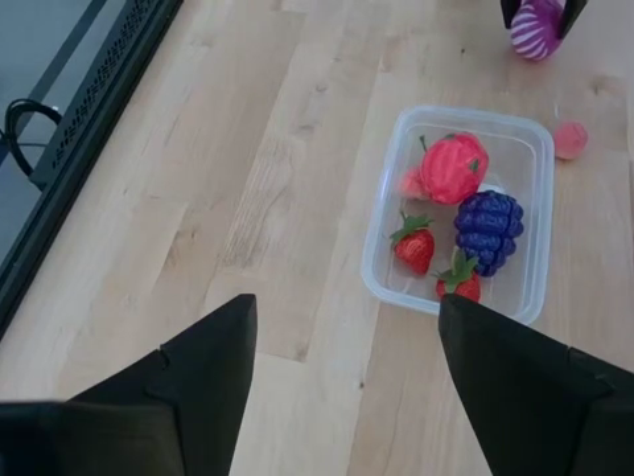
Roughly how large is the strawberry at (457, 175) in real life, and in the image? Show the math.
Real span ≈ 4.8 cm
Edges: (436, 142), (470, 194)
Span in pixels = √((470 − 436)² + (194 − 142)²) = 62 px
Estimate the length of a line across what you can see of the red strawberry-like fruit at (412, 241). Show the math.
Real span ≈ 4.0 cm
Edges: (409, 266), (417, 216)
Span in pixels = √((417 − 409)² + (266 − 216)²) = 51 px
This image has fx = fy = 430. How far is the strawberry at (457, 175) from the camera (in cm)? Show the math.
Depth = focal length × real span / span in pixels = 430 × 4.8 / 62 = 33.3 cm
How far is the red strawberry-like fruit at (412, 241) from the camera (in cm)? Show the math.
Depth = focal length × real span / span in pixels = 430 × 4.0 / 51 = 33.7 cm
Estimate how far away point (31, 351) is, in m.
0.350
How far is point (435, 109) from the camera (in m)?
0.349
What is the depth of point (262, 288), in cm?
35.6
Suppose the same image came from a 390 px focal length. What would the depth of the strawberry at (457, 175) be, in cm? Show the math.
Depth = focal length × real span / span in pixels = 390 × 4.8 / 62 = 30.2 cm
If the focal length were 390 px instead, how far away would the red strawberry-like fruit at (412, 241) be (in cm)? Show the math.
Depth = focal length × real span / span in pixels = 390 × 4.0 / 51 = 30.6 cm
